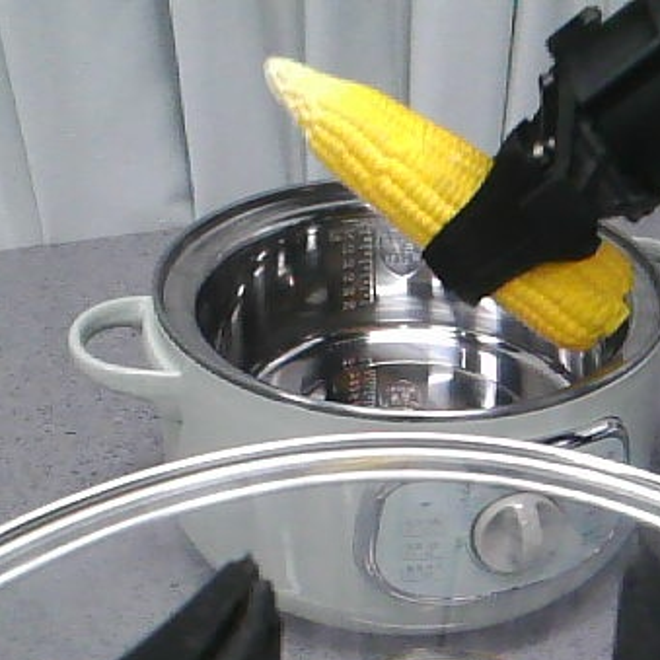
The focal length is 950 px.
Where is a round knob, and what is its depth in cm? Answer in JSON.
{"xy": [518, 530], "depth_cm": 37.3}
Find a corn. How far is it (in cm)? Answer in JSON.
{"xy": [415, 170], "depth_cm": 39.0}
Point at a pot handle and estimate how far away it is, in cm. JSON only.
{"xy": [135, 310], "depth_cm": 43.5}
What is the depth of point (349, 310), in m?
0.547
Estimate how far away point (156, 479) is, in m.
0.195
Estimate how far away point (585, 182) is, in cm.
34.2
